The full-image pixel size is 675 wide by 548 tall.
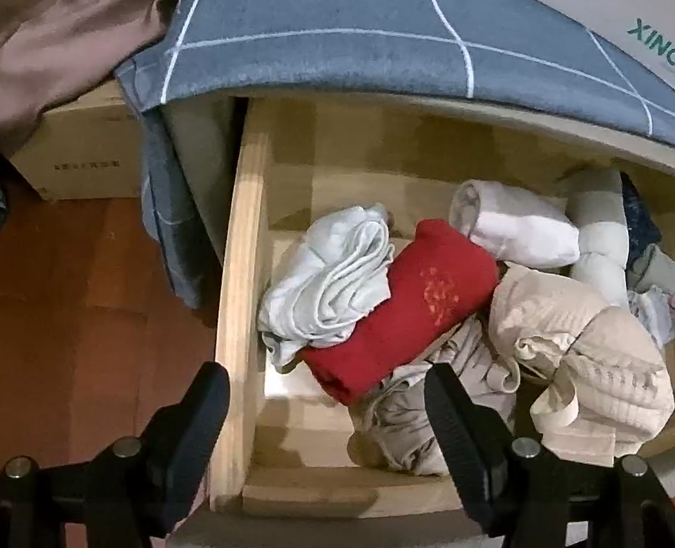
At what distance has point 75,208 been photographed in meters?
0.604

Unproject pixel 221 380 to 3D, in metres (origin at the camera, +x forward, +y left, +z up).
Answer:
(0.104, 0.032, -0.030)

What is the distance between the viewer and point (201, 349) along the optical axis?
562mm

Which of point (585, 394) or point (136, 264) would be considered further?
point (136, 264)

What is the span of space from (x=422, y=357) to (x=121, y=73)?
0.471 meters

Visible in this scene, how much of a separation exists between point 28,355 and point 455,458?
700 millimetres

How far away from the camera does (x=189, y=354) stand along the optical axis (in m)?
0.557

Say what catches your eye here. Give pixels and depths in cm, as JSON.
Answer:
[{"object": "blue checked cloth", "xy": [332, 5], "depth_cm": 16.6}, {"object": "wooden drawer", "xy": [239, 269], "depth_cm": 19.1}, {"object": "cardboard box", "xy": [87, 153], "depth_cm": 48.4}]

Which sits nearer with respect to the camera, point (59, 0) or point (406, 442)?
point (406, 442)

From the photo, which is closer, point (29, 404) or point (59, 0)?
point (59, 0)

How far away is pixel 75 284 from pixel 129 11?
44.0 cm

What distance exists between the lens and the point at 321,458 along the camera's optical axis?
0.236 meters

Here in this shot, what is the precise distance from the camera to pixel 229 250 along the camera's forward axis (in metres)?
0.194

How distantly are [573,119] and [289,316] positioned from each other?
182mm

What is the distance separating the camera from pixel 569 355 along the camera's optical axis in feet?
0.631

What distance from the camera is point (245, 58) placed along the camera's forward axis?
0.145m

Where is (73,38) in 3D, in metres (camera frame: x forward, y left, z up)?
(0.384, 0.363, 0.323)

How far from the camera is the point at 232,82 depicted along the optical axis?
0.141 meters
